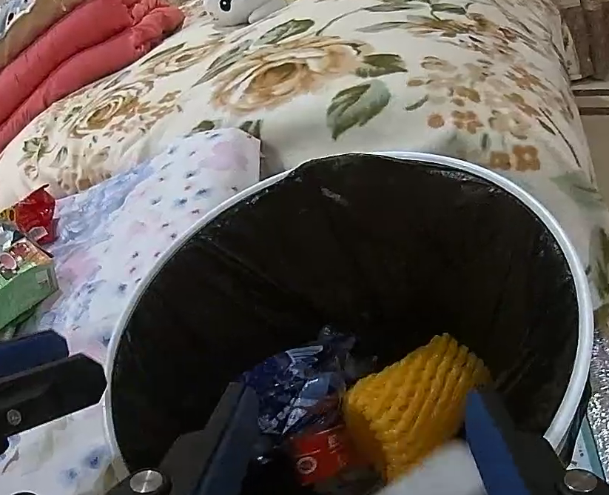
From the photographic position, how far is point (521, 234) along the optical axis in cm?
18.2

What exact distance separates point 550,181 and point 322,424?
0.28m

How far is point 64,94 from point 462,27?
2.684 feet

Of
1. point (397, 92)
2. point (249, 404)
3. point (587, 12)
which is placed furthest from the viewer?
point (587, 12)

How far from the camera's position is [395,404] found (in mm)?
216

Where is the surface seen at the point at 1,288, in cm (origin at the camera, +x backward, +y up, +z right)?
(-29.8, -2.7, -23.8)

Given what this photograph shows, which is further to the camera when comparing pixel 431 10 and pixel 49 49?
pixel 49 49

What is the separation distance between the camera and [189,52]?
2.324 feet

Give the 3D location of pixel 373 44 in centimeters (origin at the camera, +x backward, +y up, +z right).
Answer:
(-43.7, 21.1, 6.7)

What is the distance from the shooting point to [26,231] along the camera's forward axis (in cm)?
37.4

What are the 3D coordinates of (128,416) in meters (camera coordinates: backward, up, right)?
(-0.173, -0.069, -0.076)

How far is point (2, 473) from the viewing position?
0.681 ft

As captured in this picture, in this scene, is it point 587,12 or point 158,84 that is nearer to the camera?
point 158,84

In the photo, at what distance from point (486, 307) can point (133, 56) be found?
902 millimetres

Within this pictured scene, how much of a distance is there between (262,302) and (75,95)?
814 mm

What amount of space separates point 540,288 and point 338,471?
0.16m

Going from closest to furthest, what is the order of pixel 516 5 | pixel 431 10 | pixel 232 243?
pixel 232 243 < pixel 431 10 < pixel 516 5

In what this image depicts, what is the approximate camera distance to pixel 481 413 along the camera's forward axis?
0.335ft

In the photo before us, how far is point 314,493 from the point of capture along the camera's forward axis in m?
0.24

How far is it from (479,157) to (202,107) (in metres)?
0.31

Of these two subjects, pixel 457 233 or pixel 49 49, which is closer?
pixel 457 233

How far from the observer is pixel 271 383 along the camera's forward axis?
237 millimetres

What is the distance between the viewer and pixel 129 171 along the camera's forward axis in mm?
467
